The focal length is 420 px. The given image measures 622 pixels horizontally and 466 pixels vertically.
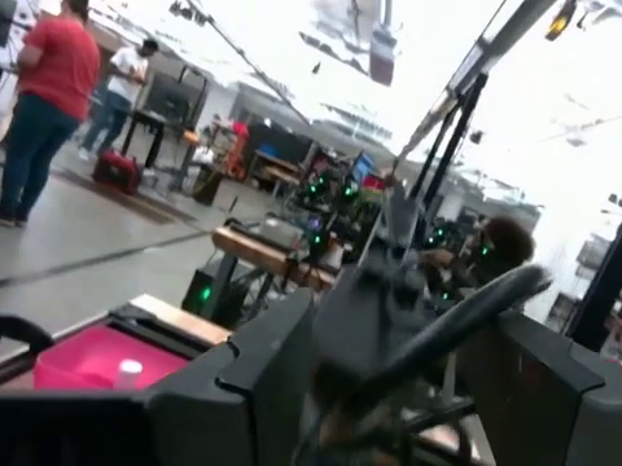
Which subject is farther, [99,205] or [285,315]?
[99,205]

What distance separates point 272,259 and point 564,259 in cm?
389.3

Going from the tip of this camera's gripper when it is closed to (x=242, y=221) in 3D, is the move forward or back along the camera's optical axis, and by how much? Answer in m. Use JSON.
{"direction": "forward", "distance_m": 1.993}

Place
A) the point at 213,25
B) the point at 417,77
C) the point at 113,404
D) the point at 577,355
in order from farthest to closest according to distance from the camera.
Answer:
the point at 213,25, the point at 417,77, the point at 577,355, the point at 113,404

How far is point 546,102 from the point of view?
417.2 centimetres

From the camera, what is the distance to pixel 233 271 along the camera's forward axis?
1989mm

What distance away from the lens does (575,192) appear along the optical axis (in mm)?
4253

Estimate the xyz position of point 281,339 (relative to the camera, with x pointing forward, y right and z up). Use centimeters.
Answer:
(7.6, -0.5, -1.9)

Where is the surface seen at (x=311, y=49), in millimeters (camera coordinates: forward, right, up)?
(5115, 16, 2223)

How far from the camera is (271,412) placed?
0.07m

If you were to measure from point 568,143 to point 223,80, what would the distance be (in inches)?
161.02

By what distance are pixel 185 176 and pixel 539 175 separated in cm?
427.0

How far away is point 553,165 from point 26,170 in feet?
15.67

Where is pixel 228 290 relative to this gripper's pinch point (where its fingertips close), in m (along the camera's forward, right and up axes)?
(1.954, -0.411, -0.257)

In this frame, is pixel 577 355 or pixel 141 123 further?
pixel 141 123

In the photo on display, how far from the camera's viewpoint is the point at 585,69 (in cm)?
343.9

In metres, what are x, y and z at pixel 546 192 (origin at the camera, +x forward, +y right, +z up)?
(4.359, 2.580, 0.450)

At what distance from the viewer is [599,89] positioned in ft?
11.77

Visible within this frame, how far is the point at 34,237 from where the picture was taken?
10.393 feet

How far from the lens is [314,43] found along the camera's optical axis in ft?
16.74

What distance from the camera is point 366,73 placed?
4.98m

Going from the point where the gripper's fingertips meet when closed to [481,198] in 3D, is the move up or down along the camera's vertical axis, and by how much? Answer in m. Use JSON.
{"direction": "up", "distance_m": 0.407}

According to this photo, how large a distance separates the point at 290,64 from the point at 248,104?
28.37 inches

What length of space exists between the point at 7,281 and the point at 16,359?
2.32m

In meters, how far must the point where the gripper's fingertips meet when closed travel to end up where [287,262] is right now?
1.66

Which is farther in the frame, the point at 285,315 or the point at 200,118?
the point at 200,118

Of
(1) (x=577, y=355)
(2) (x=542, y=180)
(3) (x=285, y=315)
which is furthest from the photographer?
(2) (x=542, y=180)
